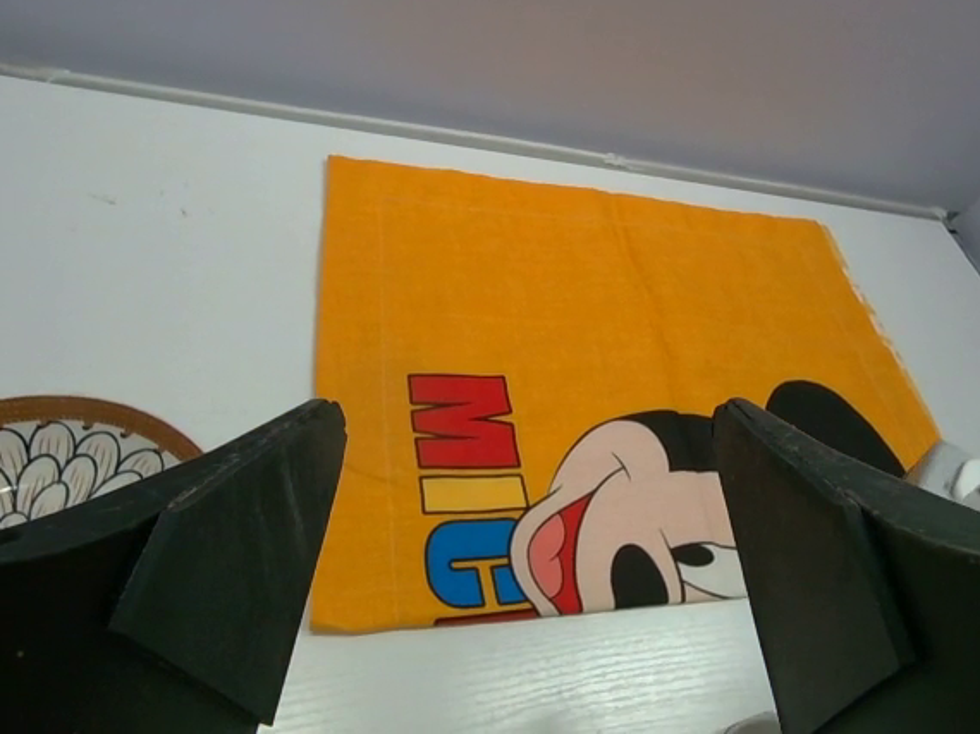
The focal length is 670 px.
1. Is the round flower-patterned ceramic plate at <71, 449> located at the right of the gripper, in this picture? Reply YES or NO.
NO.
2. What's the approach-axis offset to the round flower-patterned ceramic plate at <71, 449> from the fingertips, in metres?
Roughly 0.11 metres.
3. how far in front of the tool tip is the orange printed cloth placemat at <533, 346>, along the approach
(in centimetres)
Roughly 25 centimetres.
